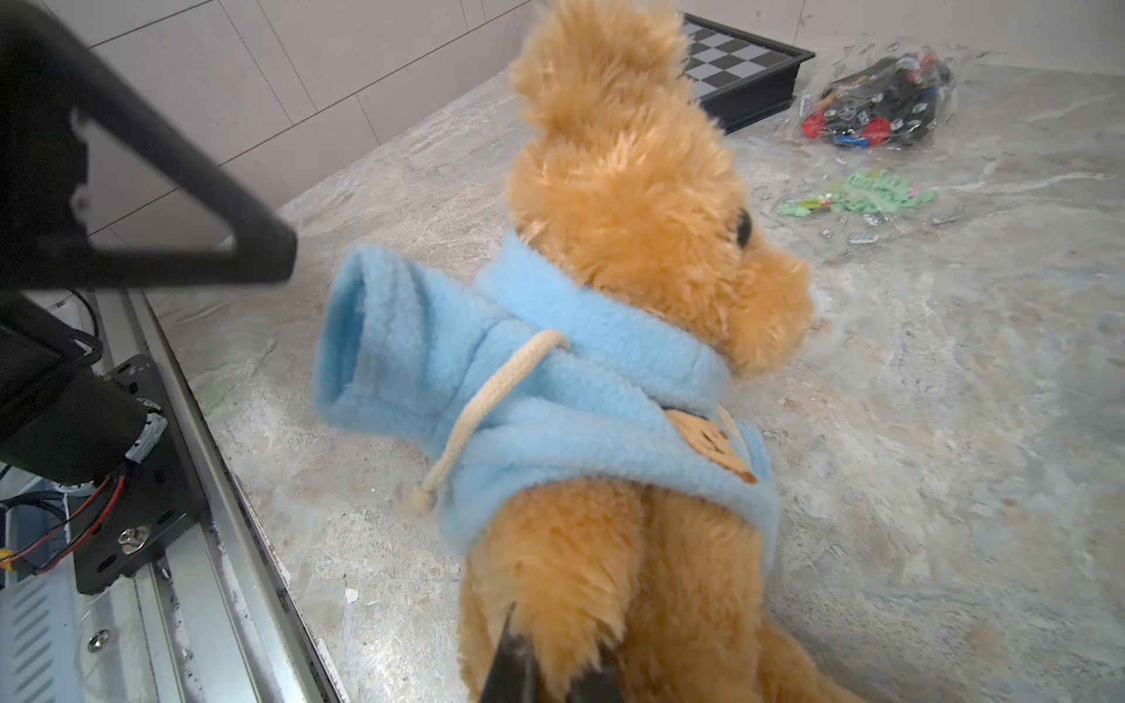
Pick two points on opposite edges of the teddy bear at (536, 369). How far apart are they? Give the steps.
Actual size ≈ 14.7 cm
Opposite edges: (316, 395), (802, 339)
Size in the image = √((802 - 316)² + (395 - 339)²) = 489 px
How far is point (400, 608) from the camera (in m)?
0.20
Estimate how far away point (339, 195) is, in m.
0.48
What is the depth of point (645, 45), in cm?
10.8
